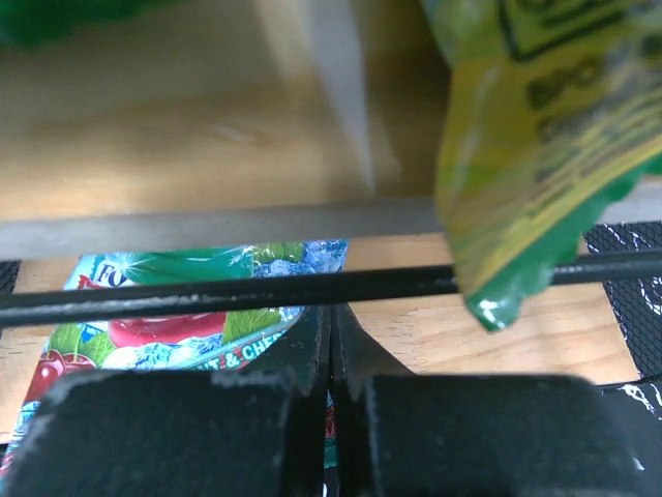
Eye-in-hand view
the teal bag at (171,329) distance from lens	15.1 cm
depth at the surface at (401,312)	19.2 cm
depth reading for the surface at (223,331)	15.5 cm
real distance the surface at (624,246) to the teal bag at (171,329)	24.6 cm
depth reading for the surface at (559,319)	19.5 cm
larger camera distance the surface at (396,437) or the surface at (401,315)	the surface at (401,315)
